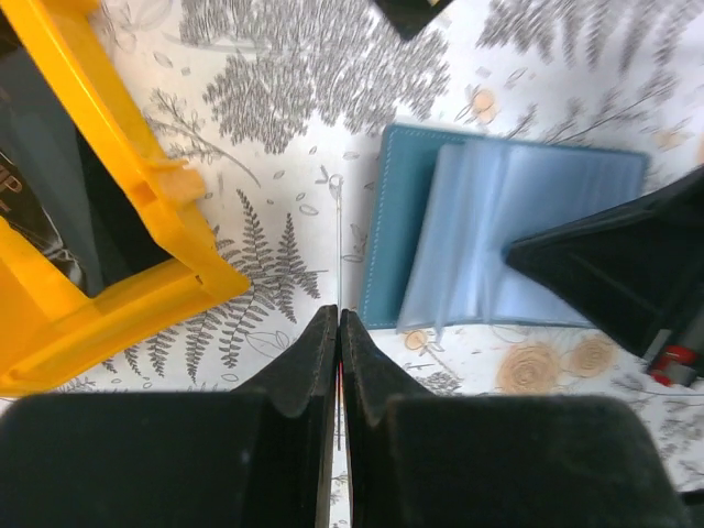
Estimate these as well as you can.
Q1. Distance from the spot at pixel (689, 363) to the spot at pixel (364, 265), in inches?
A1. 5.8

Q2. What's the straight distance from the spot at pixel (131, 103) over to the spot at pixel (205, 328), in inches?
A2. 4.7

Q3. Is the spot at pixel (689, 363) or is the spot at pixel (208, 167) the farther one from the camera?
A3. spot at pixel (208, 167)

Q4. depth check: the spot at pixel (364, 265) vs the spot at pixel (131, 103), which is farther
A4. spot at pixel (364, 265)

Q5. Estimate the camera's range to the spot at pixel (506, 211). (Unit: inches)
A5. 9.1

